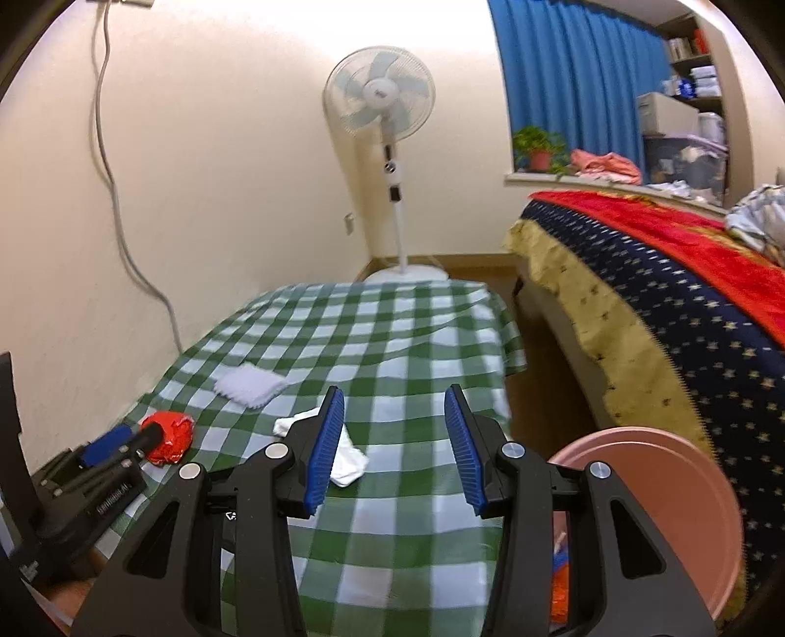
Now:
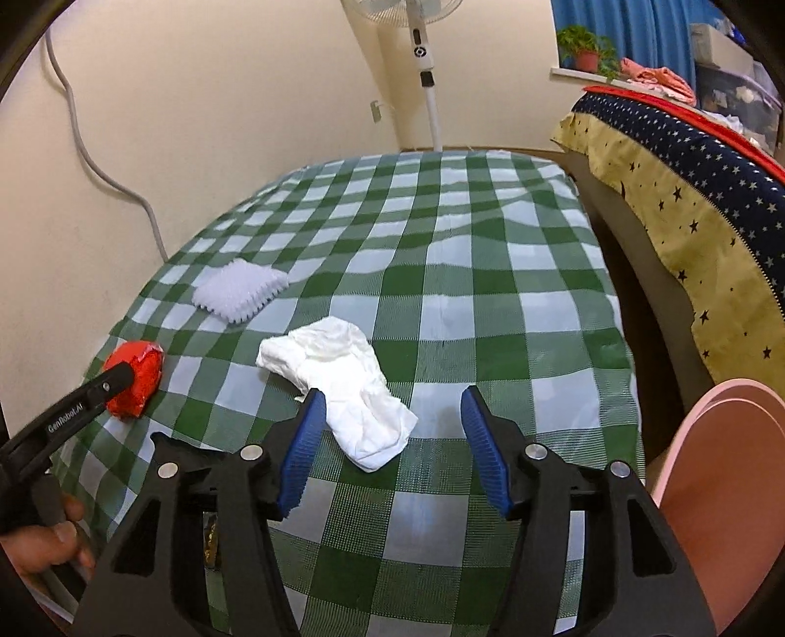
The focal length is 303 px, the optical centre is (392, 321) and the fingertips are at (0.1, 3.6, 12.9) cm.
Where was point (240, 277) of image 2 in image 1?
[250, 376]
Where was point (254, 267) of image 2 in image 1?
[259, 370]
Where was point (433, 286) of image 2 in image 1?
[381, 390]
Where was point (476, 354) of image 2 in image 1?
[404, 428]
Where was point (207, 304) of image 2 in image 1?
[227, 393]
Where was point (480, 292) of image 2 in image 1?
[409, 394]
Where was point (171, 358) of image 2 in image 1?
[200, 427]
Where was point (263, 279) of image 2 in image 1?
[269, 380]
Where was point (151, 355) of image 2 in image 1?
[185, 423]
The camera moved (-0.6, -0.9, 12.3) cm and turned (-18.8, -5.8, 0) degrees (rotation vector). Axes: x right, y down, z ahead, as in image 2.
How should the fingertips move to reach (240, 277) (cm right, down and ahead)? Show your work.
Match in image 1: (250, 376)
Lens distortion: noticeable, but triangulation still works here
Corrected for the turn = (250, 376) rotated by (18.8, 5.8, 0) degrees = (287, 275)
Disparity in x = 287 − 240 = 47 px
Pixels from centre = 287 − 392 = -105 px
Depth = (focal length × move right − pixels from centre × move ahead) / disparity = (303 × (-0.6) − (-105) × 12.3) / 47 = (-181.8 − (-1291.5)) / 47 = 1109.7 / 47 = 23.6 cm
Right of the camera ≈ -13.1 cm
Down from the camera ≈ -3.9 cm
Offset = (right, down, depth) − fingertips = (-13.1, -3.9, 23.6) − (0.1, 3.6, 12.9) = (-13.2, -7.5, 10.7) cm
Between the fingers? no
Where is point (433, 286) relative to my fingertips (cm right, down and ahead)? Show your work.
Match in image 1: (381, 390)
Lens distortion: too large to triangulate
Estimated depth ≈ 18.8 cm
Right of the camera = (x − centre x) × depth / focal length = (433 − 392) × 18.8 / 303 = 2.5 cm
Down from the camera = (y − centre y) × depth / focal length = (286 − 321) × 18.8 / 303 = -2.2 cm
Offset = (right, down, depth) − fingertips = (2.5, -2.2, 18.8) − (0.1, 3.6, 12.9) = (2.4, -5.8, 5.9) cm
Between the fingers? no
